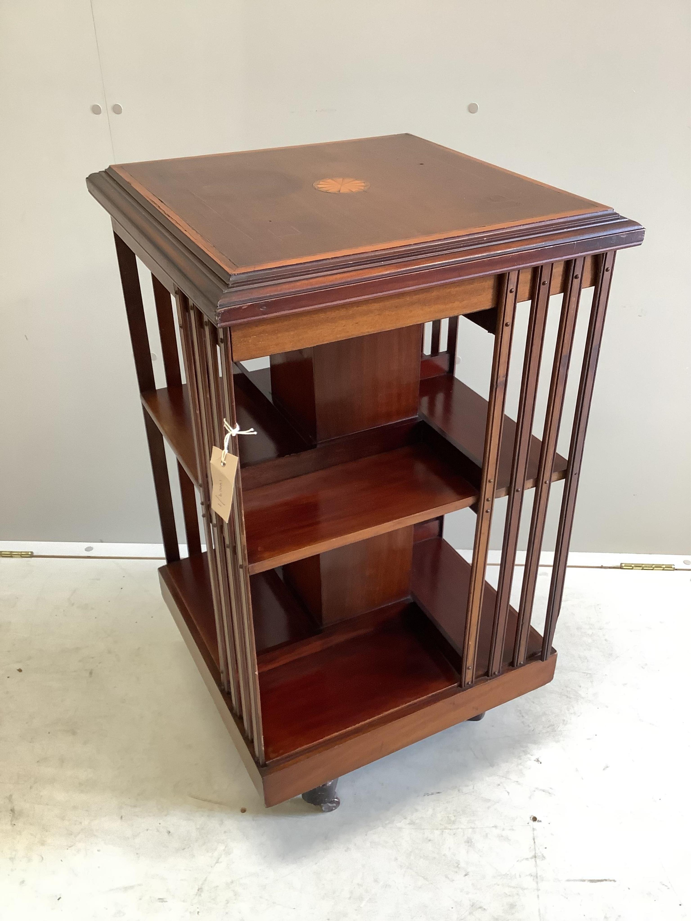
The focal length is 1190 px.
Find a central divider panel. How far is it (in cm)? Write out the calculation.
Pixel: (322, 418)
Endpoints: (339, 620), (358, 338)
Span in the image = sqrt((358 - 339)^2 + (620 - 338)^2) = 283 px
Real span: about 38.0 cm
Distance = focal length * real span / span in the image = 1190 * 38.0 / 283 = 159.8 cm
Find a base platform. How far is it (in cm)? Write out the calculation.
Pixel: (353, 669)
Endpoints: (204, 675), (555, 661)
Span in the image = sqrt((555 - 204)^2 + (675 - 661)^2) = 351 px
Real span: about 50.5 cm
Distance = focal length * real span / span in the image = 1190 * 50.5 / 351 = 171.2 cm
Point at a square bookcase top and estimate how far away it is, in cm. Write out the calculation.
Pixel: (336, 201)
Endpoints: (111, 175), (609, 208)
Span in the image = sqrt((609 - 111)^2 + (208 - 175)^2) = 499 px
Real span: about 60.6 cm
Distance = focal length * real span / span in the image = 1190 * 60.6 / 499 = 144.5 cm
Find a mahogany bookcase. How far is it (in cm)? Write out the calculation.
Pixel: (354, 429)
Endpoints: (335, 802), (354, 144)
Span in the image = sqrt((354 - 335)^2 + (802 - 144)^2) = 658 px
Real span: about 86.2 cm
Distance = focal length * real span / span in the image = 1190 * 86.2 / 658 = 155.9 cm
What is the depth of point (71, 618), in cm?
204.2
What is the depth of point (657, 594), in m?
2.087
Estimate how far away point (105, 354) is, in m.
2.229
